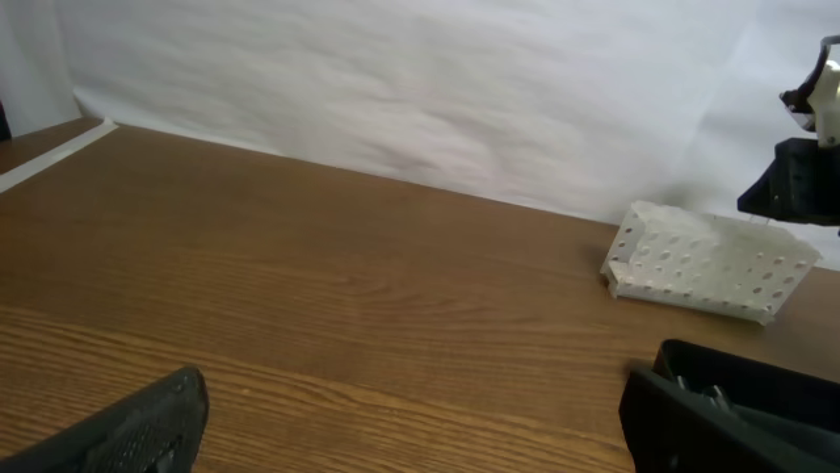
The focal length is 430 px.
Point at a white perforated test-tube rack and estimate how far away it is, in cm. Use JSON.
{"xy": [713, 263], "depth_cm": 43.8}
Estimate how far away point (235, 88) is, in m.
0.609
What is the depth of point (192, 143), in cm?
63.7
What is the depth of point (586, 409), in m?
0.323
